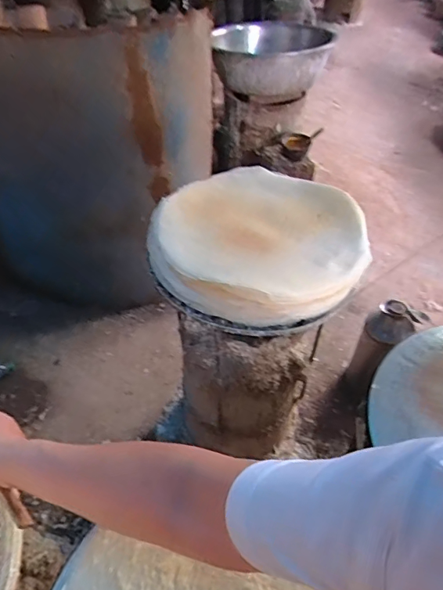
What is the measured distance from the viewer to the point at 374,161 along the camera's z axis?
8.697 ft

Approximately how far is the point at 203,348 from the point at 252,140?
1386mm

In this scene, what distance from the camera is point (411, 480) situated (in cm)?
24.3

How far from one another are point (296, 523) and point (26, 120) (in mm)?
1401

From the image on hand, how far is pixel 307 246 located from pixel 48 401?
45.40 inches

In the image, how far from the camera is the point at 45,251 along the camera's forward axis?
5.499 ft

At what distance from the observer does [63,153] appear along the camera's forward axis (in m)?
1.426

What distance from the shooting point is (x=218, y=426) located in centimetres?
107.7

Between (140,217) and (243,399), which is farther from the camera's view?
(140,217)

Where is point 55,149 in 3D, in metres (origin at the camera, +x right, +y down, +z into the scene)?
(-0.514, -0.449, 1.420)

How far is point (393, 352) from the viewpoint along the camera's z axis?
26.97 inches

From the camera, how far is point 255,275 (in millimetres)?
703

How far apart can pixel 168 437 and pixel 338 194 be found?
0.804 meters

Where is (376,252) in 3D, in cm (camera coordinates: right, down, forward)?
(71.2, -19.6, 211.6)

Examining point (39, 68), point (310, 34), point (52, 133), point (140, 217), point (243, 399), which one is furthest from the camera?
point (310, 34)

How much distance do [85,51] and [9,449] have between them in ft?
3.562

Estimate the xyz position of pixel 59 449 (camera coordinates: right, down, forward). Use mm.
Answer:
(-155, 148, 440)

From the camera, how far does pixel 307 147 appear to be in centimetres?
194.9

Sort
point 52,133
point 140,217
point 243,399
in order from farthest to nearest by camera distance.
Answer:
point 140,217 > point 52,133 > point 243,399

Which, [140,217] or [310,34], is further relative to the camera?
[310,34]

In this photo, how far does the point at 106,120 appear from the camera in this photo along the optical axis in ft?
4.478

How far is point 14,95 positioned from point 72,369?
2.968 ft

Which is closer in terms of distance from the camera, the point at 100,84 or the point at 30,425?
the point at 100,84
